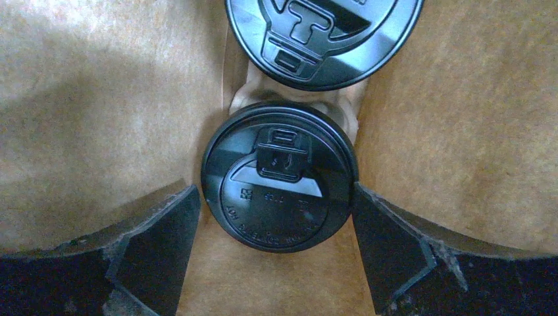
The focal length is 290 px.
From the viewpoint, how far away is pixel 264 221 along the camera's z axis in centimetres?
15.0

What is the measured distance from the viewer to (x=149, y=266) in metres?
0.091

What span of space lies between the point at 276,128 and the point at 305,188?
0.033m

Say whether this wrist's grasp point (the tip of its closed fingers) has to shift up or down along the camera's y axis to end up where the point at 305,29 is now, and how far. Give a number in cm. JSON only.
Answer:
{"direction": "up", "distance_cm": 7.0}

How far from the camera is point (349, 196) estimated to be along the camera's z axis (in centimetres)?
14.3

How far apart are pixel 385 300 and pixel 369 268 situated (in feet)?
0.058

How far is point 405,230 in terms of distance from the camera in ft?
0.287

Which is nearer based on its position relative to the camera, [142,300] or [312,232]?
[142,300]

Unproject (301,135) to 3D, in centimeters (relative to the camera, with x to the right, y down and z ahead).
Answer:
(1.1, -1.1, 13.5)

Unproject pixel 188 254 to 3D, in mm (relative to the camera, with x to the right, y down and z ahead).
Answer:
(-41, 44, 131)

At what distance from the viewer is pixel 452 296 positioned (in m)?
0.064

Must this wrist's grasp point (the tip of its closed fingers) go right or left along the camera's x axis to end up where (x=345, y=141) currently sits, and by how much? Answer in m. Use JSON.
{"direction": "right", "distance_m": 0.035}

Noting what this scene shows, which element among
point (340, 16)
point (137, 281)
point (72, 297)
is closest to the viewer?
point (72, 297)

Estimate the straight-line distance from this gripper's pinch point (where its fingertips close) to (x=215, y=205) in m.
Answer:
0.032

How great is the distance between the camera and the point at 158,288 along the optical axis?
0.320ft

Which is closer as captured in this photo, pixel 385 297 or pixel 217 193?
pixel 385 297

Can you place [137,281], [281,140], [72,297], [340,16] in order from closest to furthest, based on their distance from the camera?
[72,297]
[137,281]
[340,16]
[281,140]

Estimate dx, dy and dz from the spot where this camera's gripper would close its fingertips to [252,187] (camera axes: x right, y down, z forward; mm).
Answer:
(-11, -2, -4)

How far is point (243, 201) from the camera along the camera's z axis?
14.8 cm

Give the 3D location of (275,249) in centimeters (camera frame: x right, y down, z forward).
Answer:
(-0.1, 4.9, 15.5)

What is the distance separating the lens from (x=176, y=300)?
115 mm

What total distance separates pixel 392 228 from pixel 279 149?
0.208ft

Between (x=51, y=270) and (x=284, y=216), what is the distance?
0.107 meters

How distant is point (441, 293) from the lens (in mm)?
68

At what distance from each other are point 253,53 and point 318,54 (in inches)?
1.09

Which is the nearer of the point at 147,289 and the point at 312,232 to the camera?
the point at 147,289

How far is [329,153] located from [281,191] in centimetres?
3.1
